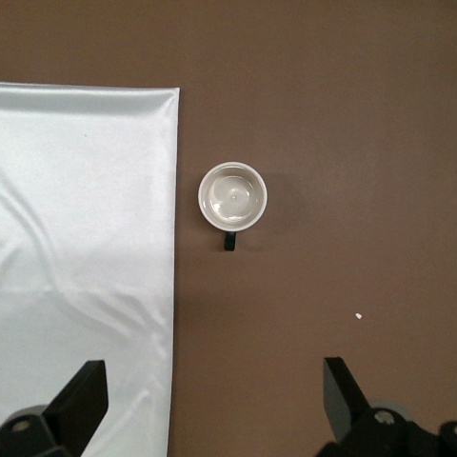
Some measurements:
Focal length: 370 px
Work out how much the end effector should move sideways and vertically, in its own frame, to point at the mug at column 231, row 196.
Shift 0.2 centimeters right and 6.3 centimeters up.
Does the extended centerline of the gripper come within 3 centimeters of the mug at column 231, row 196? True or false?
False.
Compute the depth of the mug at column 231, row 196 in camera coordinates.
Roughly 58.6 centimeters from the viewpoint.
